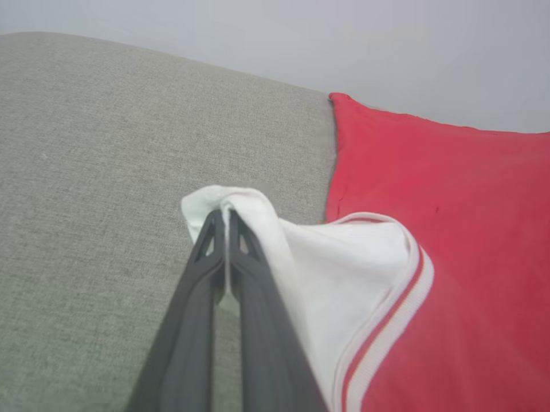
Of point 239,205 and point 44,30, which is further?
point 44,30

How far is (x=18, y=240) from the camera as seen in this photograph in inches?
5.40

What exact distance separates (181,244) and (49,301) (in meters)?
0.072

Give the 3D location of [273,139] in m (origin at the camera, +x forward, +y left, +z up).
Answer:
(0.266, 0.002, 0.063)

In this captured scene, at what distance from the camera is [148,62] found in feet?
1.046

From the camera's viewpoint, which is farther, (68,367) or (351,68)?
(351,68)

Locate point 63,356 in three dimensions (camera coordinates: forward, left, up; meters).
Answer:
(0.116, 0.095, -0.068)

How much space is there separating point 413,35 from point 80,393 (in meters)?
0.640

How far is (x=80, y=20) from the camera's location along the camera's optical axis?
0.470 metres

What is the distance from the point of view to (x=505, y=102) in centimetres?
60.0

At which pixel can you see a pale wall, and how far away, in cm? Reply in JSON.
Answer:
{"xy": [277, 39], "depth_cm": 50.5}

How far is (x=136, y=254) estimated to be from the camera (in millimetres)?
154

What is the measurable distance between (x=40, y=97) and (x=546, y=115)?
0.879 metres

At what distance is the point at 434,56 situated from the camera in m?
0.533

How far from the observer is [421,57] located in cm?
53.4

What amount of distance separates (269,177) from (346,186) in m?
0.071

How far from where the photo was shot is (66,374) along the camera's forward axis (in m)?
0.113

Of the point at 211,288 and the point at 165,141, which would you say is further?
the point at 165,141

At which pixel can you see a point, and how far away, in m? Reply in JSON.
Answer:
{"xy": [226, 213], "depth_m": 0.095}
